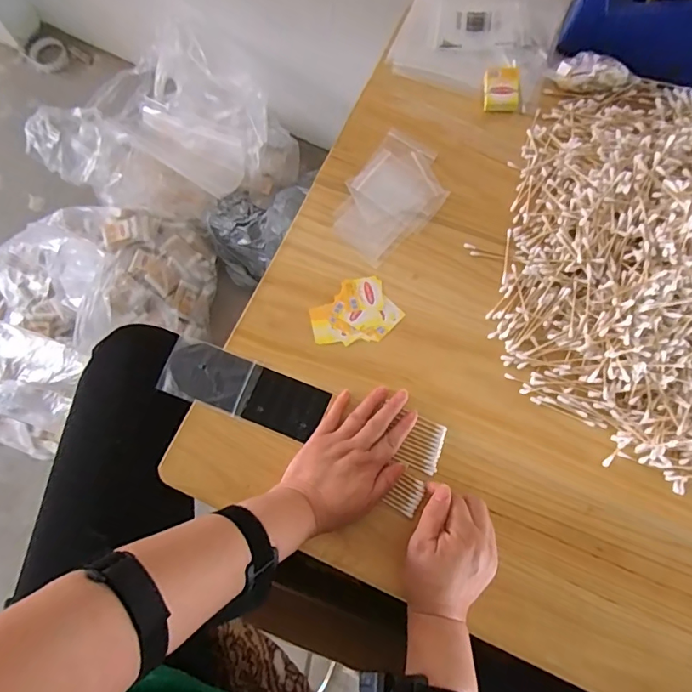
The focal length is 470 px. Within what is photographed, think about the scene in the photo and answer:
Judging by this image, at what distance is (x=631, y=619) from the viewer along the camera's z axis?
18.31 inches

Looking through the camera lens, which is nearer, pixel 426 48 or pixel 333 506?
pixel 333 506

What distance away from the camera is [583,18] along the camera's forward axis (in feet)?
1.926

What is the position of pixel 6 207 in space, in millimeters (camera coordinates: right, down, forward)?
(-858, -350, 1206)

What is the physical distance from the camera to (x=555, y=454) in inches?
20.08

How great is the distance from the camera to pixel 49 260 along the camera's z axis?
870mm

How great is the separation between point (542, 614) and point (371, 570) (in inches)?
6.99

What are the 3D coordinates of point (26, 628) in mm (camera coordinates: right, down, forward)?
(-168, 149, 245)

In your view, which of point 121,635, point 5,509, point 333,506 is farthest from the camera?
point 5,509

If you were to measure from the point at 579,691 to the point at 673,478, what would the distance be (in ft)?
0.785

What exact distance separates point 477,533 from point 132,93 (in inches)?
49.47

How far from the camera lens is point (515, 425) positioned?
516 mm

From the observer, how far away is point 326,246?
1.853 feet

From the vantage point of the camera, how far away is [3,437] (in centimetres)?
93.8

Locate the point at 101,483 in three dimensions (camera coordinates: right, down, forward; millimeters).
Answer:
(-291, 164, 558)

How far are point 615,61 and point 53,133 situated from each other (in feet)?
3.440

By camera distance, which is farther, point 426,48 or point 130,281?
point 130,281

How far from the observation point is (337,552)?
481 mm

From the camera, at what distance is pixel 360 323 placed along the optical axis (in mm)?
544

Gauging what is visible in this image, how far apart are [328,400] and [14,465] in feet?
2.657

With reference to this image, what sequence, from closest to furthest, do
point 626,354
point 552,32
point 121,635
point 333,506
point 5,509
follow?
point 121,635
point 333,506
point 626,354
point 552,32
point 5,509

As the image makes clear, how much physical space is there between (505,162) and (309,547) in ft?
1.660

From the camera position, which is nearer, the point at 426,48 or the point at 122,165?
the point at 426,48
